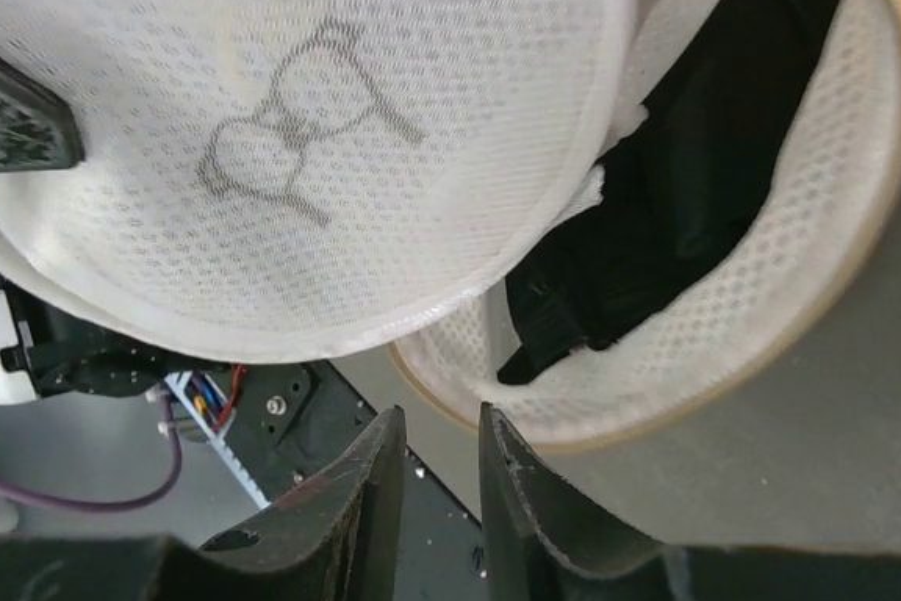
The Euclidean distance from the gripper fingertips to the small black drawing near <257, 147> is 7.7 cm.
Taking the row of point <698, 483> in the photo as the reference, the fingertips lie above it.
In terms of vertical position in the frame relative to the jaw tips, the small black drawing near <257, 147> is further up.
